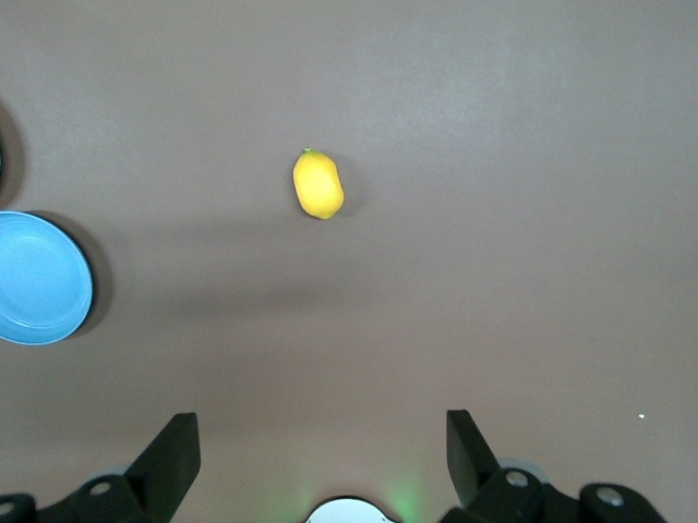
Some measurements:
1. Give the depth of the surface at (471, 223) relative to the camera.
Close to 22.9 inches.
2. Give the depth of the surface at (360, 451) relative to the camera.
Close to 26.8 inches.
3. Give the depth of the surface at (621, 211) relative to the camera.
Close to 22.6 inches.
